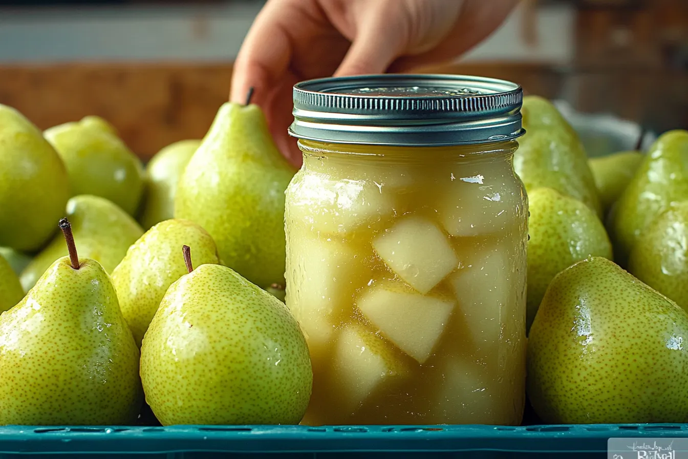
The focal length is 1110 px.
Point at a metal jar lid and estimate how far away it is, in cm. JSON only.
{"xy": [406, 109], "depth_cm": 38.8}
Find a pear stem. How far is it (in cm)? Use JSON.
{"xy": [69, 242], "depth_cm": 41.8}
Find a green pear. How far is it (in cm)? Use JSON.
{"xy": [239, 193], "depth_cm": 50.7}
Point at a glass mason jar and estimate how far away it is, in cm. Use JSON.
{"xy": [409, 248], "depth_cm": 39.9}
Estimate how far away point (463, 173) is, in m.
0.404
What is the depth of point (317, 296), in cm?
41.8
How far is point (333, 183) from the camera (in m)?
0.410
